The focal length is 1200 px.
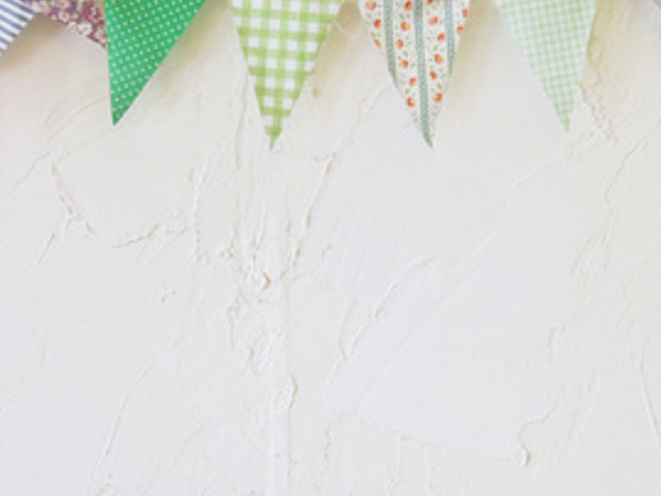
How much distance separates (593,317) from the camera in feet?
4.05

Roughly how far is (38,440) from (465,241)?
1.59 ft

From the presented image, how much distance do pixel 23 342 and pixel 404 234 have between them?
16.0 inches

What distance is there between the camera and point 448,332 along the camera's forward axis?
1.23m

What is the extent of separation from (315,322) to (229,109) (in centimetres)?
24

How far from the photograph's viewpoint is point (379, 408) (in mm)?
1238

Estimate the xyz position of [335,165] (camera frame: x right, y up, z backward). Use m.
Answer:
(0.01, 0.08, -1.24)

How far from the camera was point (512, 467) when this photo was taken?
4.04 ft

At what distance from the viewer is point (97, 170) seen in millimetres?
1241

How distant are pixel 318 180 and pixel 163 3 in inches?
9.2

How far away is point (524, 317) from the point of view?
4.05 feet

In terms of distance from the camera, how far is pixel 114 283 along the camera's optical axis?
124cm

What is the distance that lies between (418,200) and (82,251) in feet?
1.15

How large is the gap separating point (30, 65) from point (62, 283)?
225 millimetres

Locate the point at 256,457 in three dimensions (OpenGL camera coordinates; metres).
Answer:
(-0.08, -0.22, -1.24)

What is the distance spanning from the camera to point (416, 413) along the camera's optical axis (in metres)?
1.24

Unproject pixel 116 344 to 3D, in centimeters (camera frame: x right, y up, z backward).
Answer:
(-22, -10, -125)

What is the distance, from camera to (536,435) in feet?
4.04
